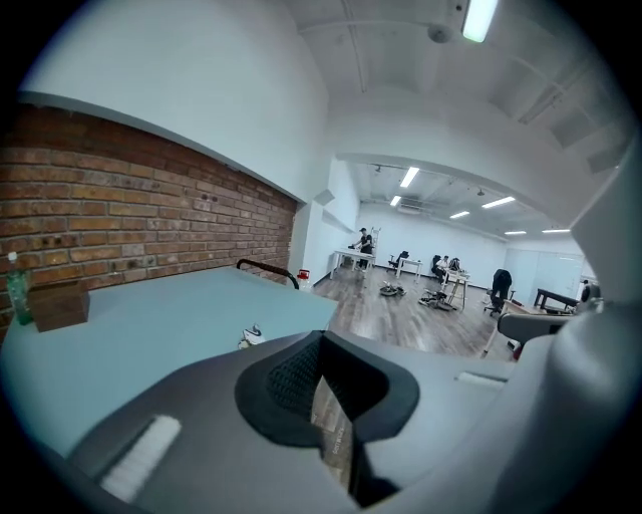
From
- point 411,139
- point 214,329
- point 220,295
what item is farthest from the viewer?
point 411,139

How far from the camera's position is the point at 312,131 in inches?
53.81

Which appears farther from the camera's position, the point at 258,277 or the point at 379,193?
the point at 379,193

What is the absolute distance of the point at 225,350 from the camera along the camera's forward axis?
0.31 m

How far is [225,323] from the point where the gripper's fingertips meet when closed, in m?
0.47

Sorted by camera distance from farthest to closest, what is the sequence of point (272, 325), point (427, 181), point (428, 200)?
point (428, 200), point (427, 181), point (272, 325)

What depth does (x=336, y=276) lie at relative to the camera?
413.4cm

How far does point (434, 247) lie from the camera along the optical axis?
5.38m

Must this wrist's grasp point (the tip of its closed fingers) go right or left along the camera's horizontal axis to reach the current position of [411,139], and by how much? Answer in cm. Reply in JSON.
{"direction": "right", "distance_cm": 105.2}

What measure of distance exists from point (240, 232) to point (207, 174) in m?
0.46

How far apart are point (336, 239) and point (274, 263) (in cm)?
277.2

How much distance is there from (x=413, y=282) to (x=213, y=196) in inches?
221.53

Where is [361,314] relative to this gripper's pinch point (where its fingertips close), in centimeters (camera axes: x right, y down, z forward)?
(60.5, 83.8, 205.2)

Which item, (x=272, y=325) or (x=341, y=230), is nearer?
(x=272, y=325)

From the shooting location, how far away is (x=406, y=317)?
218.8 cm

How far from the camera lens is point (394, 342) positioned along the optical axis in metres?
1.53

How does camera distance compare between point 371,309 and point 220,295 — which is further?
point 371,309

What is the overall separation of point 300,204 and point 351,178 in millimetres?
2771

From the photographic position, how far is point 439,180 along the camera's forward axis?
3.28 m

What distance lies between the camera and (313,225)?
6.079 feet

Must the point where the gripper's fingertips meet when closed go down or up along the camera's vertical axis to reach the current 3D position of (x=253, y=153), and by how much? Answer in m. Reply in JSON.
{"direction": "up", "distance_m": 0.695}

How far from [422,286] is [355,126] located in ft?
15.61

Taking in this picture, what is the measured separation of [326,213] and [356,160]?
1.01 metres

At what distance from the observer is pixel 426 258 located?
549.5cm

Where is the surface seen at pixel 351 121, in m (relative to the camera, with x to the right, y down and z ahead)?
(0.388, -1.708, 1.535)

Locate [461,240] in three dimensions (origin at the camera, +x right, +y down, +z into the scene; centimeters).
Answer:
(593.4, -65.3, 500.1)

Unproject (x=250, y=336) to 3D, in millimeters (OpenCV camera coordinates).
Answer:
(-196, 225, 368)
